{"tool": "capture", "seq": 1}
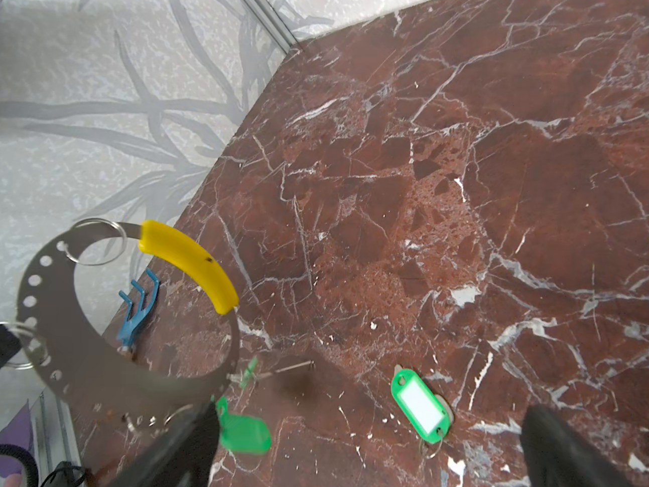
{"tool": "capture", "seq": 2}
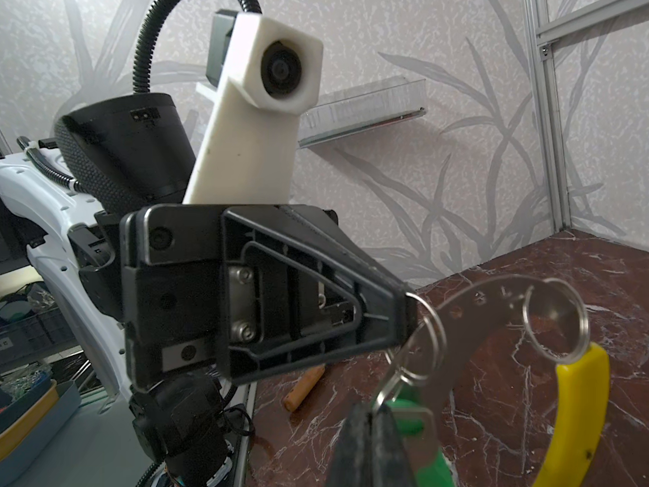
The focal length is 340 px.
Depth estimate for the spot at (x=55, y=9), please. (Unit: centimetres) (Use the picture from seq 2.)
59.9 centimeters
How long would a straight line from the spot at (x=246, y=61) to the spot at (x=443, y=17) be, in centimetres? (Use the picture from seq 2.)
68.2 centimeters
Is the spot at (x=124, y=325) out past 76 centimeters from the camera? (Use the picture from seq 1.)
no
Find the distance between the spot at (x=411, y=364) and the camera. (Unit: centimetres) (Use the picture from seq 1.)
24.4 centimeters
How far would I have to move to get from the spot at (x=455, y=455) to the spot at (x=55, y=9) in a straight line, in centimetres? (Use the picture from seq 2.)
84.9 centimeters
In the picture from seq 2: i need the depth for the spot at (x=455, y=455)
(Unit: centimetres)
36.0 centimeters
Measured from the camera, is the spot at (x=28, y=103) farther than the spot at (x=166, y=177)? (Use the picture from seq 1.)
no
